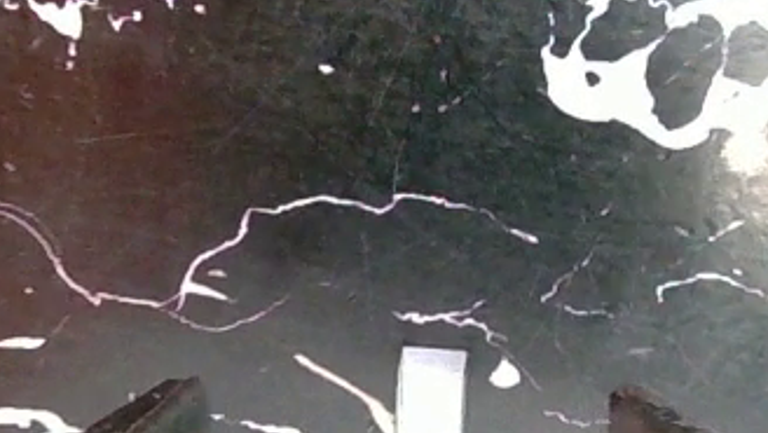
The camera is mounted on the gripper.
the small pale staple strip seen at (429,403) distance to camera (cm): 17
